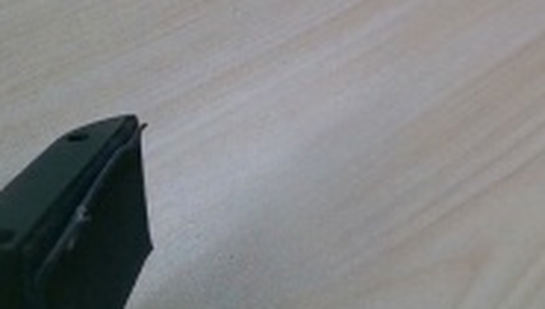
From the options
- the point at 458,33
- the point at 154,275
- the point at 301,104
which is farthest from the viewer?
the point at 458,33

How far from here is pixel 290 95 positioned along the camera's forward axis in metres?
0.165

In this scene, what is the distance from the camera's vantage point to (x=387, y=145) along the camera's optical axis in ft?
0.538

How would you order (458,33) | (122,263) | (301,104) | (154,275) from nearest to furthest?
(122,263) < (154,275) < (301,104) < (458,33)

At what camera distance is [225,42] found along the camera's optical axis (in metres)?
0.169

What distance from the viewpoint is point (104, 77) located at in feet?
0.520

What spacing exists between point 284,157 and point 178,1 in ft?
0.174

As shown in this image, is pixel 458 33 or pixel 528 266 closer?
pixel 528 266

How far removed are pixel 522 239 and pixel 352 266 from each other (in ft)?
0.151

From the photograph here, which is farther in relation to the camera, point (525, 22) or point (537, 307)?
point (525, 22)

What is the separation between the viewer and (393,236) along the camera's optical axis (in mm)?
153

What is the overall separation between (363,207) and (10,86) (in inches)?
3.50

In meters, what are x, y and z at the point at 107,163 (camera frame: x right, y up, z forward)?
(-0.021, -0.001, 0.085)

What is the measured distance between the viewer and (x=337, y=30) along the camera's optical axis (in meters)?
0.178

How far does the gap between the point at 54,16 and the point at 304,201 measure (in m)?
0.079

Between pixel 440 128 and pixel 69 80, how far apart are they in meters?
0.096

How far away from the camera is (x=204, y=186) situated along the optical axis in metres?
0.151

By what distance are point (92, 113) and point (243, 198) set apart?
41mm

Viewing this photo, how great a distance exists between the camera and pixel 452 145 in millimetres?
167

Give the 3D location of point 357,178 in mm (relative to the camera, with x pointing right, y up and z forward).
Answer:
(21, -6, 158)

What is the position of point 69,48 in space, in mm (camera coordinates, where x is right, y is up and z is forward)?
(-50, 27, 160)

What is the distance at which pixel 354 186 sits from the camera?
0.157 meters

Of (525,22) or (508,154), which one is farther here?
(525,22)
